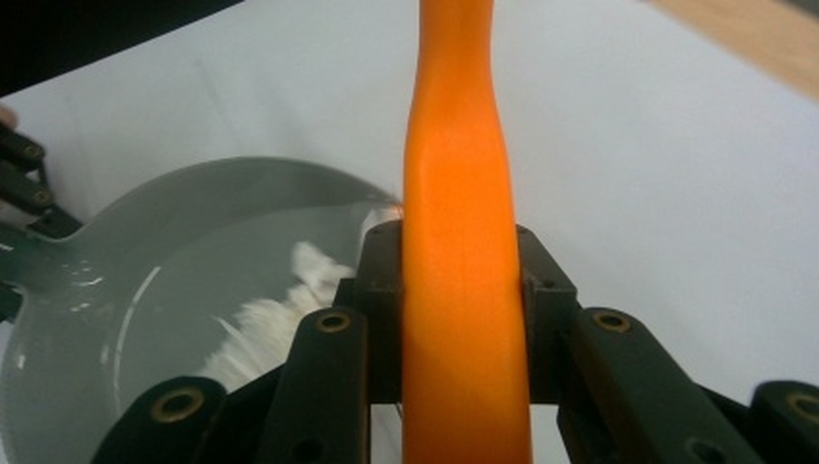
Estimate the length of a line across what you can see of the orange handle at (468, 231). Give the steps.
Physical size ≈ 2.3 cm
Edges: (405, 233), (515, 230)
Size in the image = √((515 - 405)² + (233 - 230)²) = 110 px
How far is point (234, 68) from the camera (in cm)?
29.9
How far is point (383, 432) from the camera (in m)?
0.18
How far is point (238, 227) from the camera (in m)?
0.23
